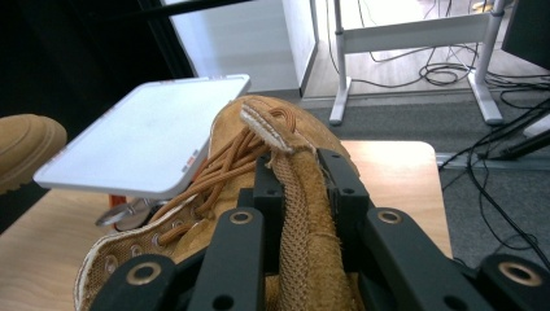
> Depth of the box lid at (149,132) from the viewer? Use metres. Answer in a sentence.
From where the picture was taken, the box lid at (149,132) is about 0.40 m away.
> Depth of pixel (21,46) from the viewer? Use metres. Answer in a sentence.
From where the picture was taken, pixel (21,46) is about 1.17 m away.
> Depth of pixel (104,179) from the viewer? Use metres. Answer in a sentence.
From where the picture was taken, pixel (104,179) is about 0.33 m away.
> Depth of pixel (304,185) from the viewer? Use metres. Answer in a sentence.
From where the picture was taken, pixel (304,185) is about 0.09 m away.
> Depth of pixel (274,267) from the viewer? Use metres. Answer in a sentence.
From where the picture was taken, pixel (274,267) is about 0.08 m away.
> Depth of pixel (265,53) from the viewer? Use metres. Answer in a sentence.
From where the picture was taken, pixel (265,53) is about 1.75 m away.
